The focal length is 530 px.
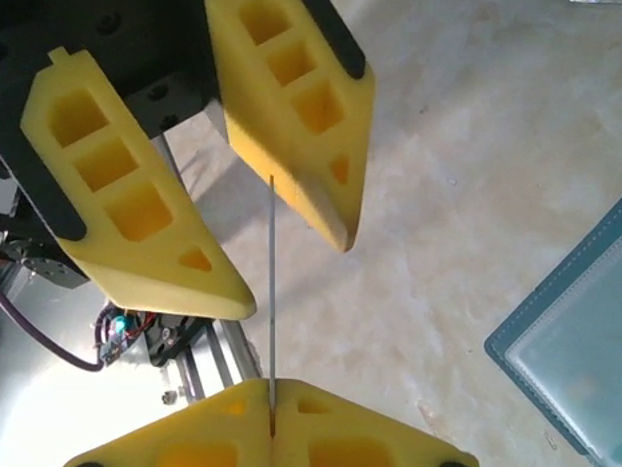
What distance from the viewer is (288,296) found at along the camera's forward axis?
360 mm

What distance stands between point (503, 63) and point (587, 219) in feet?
0.354

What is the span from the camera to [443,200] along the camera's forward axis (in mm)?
301

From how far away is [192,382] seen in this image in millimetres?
402

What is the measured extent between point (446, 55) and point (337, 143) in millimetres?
250

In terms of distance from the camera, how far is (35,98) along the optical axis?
0.101 meters

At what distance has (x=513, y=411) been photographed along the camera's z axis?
24.1cm

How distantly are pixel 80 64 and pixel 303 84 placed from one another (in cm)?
4.8

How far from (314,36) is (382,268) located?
0.211 m

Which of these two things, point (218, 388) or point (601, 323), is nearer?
point (601, 323)

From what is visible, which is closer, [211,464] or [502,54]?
[211,464]

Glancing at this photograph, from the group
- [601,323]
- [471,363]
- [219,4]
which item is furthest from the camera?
[471,363]

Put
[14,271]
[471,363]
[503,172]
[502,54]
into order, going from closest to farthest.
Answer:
[471,363] < [503,172] < [502,54] < [14,271]

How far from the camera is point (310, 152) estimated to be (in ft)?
0.376

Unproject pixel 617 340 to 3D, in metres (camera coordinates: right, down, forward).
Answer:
(0.119, 0.042, 0.216)

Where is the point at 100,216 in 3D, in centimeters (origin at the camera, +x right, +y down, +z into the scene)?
(-4.2, -0.3, 10.1)

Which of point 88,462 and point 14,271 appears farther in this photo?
point 14,271

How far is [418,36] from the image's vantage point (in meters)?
0.356

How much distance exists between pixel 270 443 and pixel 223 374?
0.325 m

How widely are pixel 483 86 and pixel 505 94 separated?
16 mm

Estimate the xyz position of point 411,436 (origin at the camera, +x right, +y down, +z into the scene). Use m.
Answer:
(0.013, 0.027, 0.073)

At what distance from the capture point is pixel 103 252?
100 mm

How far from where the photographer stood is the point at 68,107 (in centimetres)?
10.5
